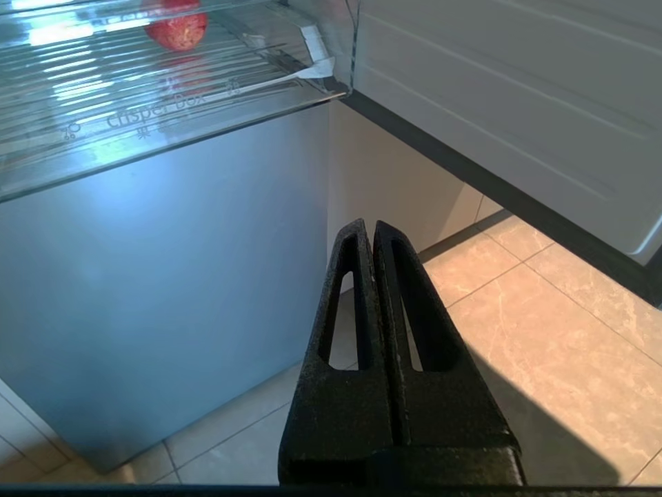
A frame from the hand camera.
> What is the distance between the camera and the spot at column 514, row 315? Use a full sentence.
Measured from the camera, the spot at column 514, row 315 is 51.1 inches away.
> How far away from the viewer does the spot at column 72, row 234 sit? Use a full sentence.
The estimated depth of the spot at column 72, row 234 from the camera is 23.9 inches.
> What's the z-distance of the spot at column 589, row 463 from the camera? Use a full sentence.
The camera is separated from the spot at column 589, row 463 by 39.6 inches.
> How long would a straight line from the spot at column 72, row 234 to the spot at column 189, row 221 be? Use a full sentence.
The distance separating the spot at column 72, row 234 and the spot at column 189, row 221 is roughly 6.5 inches.
